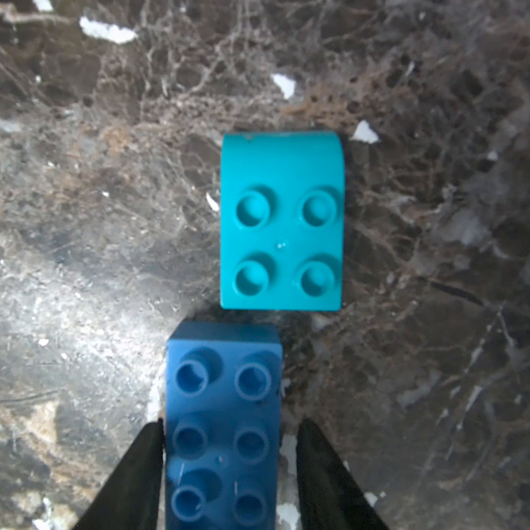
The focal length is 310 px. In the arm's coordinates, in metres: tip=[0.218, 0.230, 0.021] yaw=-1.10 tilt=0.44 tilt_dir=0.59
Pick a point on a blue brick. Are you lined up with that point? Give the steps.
Blue brick: pixel (224, 360)
Where the gripper would land: (226, 437)
Error right in the picture ≈ -0.001 m
Error up in the picture ≈ 0.025 m
Picture right, in the arm's axes = (cos(yaw), sin(yaw)) = (cos(-1.10), sin(-1.10)) = (0.454, -0.891)
Picture up, in the arm's axes = (-sin(yaw), cos(yaw)) = (0.891, 0.454)
Move = error right × picture right + error up × picture up = -0.001 × (0.454, -0.891) + 0.025 × (0.891, 0.454) = (0.022, 0.012) m
New position = tip + move = (0.218, 0.230) + (0.022, 0.012) = (0.240, 0.242) m
Distance to move = √(0.022² + 0.012²) = 0.025 m
Lined up (within 0.02 m)? 0.025 ≥ 0.02, so no
